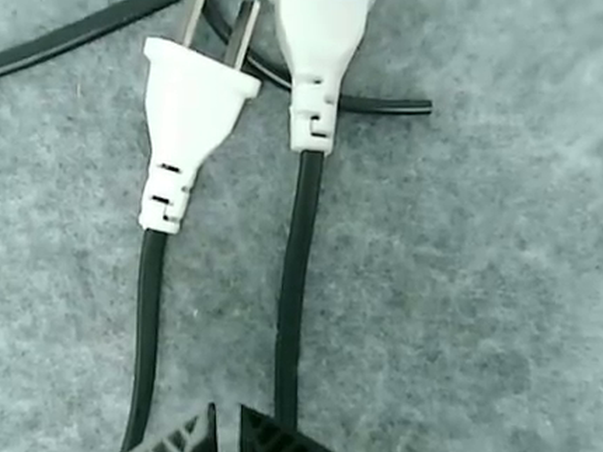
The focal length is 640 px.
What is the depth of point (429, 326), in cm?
12.7
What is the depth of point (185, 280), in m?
0.125
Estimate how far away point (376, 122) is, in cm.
11.9
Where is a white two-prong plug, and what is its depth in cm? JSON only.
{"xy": [191, 111], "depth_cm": 11.1}
